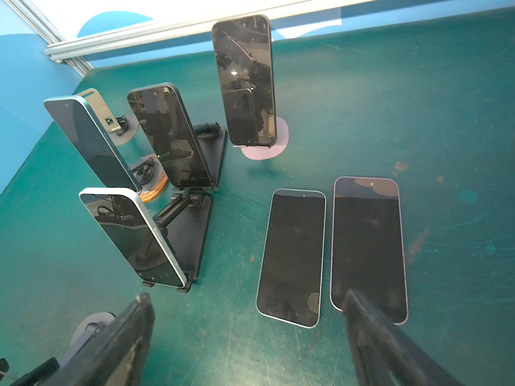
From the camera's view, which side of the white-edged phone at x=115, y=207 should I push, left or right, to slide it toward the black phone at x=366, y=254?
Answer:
left
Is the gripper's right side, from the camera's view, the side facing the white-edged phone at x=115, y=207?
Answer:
no
